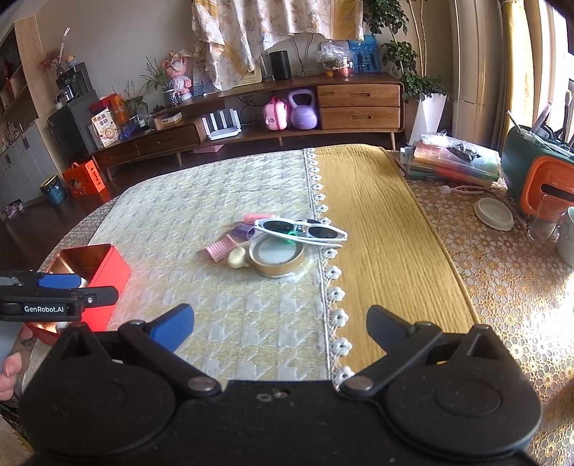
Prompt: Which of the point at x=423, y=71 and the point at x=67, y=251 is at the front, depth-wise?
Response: The point at x=67, y=251

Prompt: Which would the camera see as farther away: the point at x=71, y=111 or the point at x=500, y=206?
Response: The point at x=71, y=111

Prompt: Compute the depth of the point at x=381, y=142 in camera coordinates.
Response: About 1.55 m

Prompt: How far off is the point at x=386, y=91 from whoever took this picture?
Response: About 1.28 m

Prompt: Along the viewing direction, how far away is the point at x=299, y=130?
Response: About 1.59 m

